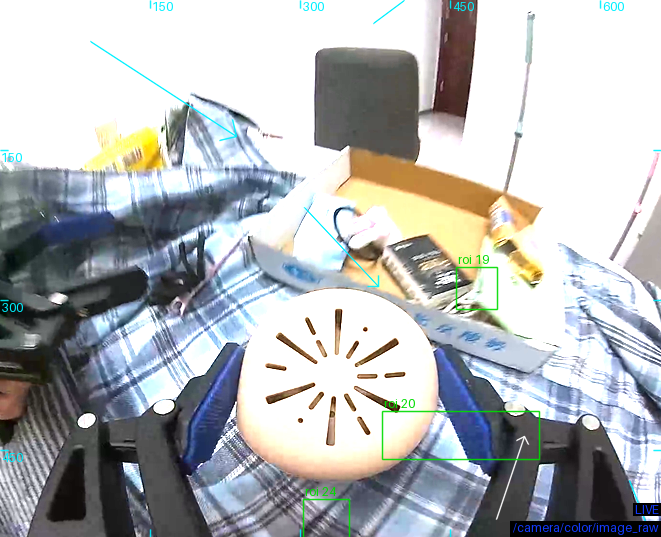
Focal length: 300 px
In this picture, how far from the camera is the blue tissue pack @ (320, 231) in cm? Around 24.0 cm.
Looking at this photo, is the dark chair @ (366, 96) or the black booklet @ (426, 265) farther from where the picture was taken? The dark chair.
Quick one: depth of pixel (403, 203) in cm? Around 31.5 cm.
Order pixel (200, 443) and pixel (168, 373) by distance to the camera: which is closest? Pixel (200, 443).
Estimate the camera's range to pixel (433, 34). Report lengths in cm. Around 267.6 cm.
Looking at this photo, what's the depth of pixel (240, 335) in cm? Around 20.8 cm.
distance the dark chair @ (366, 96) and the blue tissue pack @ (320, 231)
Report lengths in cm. Around 83.6 cm.
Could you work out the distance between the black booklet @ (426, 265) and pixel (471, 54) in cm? Around 397.7 cm.
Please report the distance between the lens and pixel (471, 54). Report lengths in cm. Around 264.7 cm.
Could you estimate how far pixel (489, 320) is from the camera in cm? Around 17.2 cm.
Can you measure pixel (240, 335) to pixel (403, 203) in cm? Around 21.9 cm.
